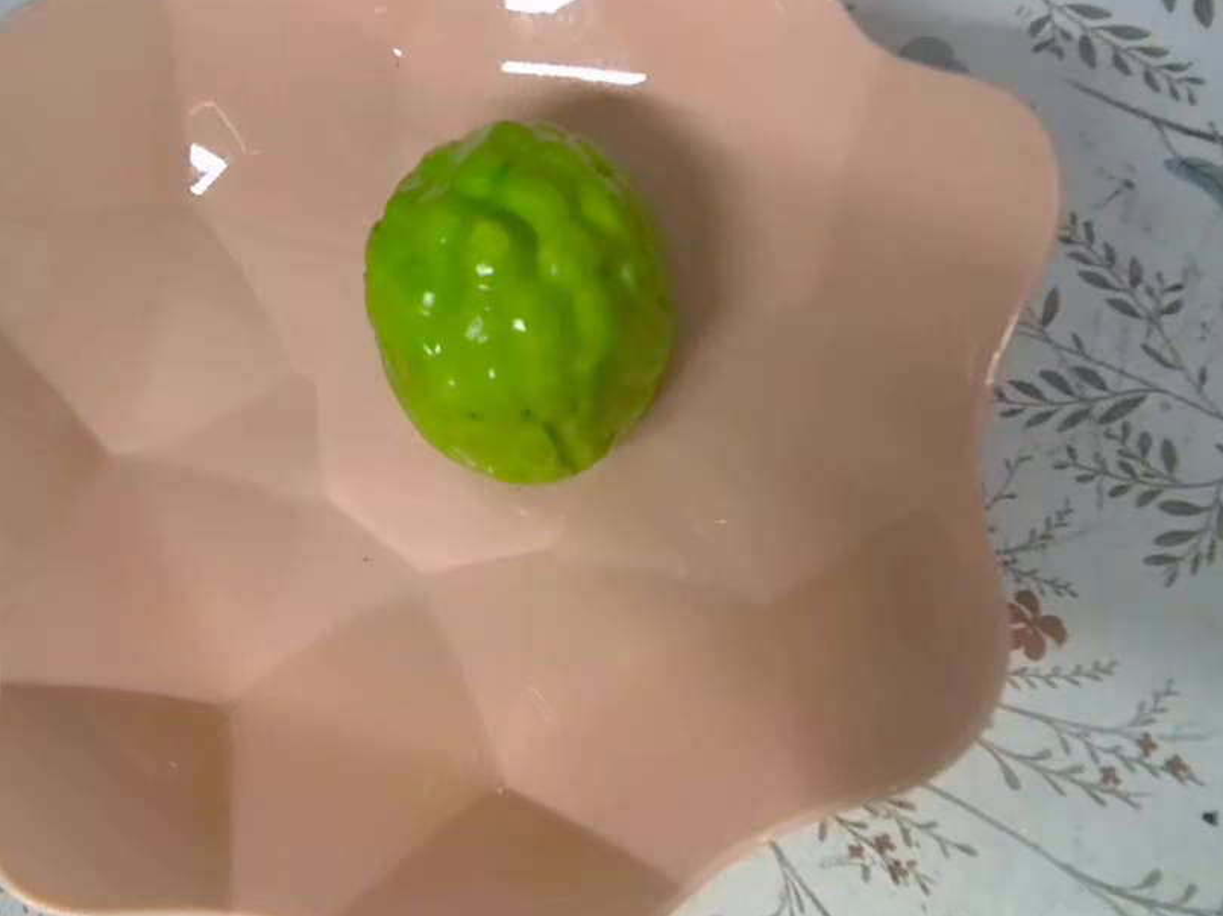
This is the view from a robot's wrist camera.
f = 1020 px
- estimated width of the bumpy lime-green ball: 6.2 cm
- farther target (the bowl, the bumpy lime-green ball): the bowl
